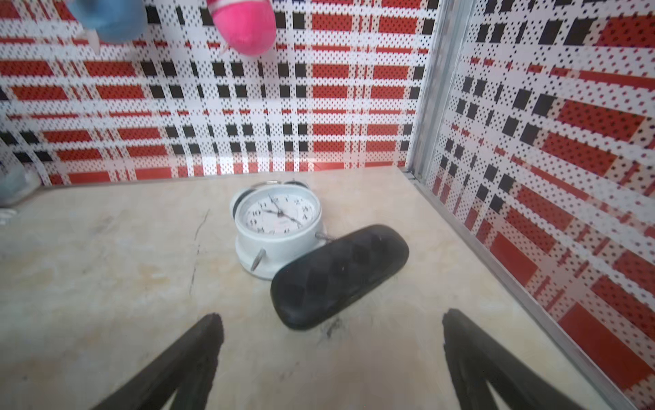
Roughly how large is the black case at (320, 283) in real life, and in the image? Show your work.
Actual size ≈ 16.2 cm
Edges: (275, 311), (401, 236)
Apparent size = √((401 − 275)² + (311 − 236)²) = 147 px
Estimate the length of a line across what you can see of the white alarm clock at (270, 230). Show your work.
Actual size ≈ 9.9 cm
Edges: (236, 235), (322, 223)
Apparent size = √((322 − 236)² + (235 − 223)²) = 87 px
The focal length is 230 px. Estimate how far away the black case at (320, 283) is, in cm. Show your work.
Distance = focal length × actual size / apparent size = 230 × 16.2 / 147 = 25.3 cm
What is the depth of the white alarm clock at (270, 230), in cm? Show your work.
Distance = focal length × actual size / apparent size = 230 × 9.9 / 87 = 26.2 cm
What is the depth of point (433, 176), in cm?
51.3
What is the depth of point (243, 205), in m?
0.28
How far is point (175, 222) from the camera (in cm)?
33.4
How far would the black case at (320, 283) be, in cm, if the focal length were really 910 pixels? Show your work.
Distance = focal length × actual size / apparent size = 910 × 16.2 / 147 = 100.3 cm
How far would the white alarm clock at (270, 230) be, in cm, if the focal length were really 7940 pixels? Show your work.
Distance = focal length × actual size / apparent size = 7940 × 9.9 / 87 = 903.5 cm
